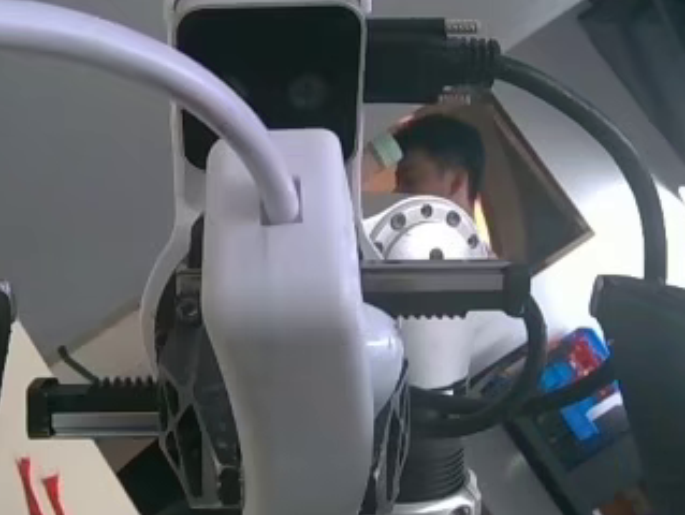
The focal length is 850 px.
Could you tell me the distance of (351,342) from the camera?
2.94 inches

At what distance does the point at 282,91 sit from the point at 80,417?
88 millimetres

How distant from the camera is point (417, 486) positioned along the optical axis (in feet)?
1.01

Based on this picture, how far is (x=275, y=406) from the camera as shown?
0.08 m

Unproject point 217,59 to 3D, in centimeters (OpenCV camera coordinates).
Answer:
(-2.6, -4.1, 17.3)

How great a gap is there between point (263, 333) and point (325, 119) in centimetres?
11.6

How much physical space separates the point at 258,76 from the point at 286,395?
0.363 feet

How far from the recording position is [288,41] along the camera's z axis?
172mm

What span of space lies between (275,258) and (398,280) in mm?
107

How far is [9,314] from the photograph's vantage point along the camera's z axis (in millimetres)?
101

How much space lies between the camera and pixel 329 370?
7.7 cm

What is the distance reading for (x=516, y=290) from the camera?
0.578 feet

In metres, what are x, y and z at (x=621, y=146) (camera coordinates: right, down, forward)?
(0.066, -0.026, 0.210)

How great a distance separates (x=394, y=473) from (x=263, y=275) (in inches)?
2.48

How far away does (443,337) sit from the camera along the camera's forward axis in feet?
0.94

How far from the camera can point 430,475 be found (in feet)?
1.01

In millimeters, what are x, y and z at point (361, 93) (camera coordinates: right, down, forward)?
(4, -35, 183)
